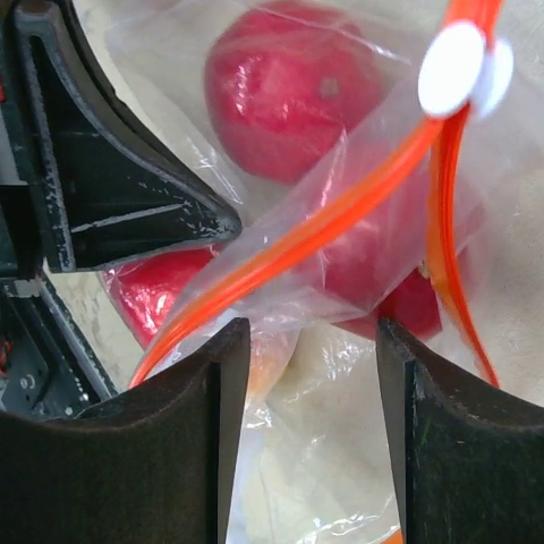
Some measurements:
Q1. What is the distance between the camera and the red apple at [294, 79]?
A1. 16.8 centimetres

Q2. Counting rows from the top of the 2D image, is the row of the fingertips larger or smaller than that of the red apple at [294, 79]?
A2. larger

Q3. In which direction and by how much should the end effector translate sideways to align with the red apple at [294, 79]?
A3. 0.7 centimetres to the left

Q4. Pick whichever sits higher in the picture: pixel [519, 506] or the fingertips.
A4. the fingertips

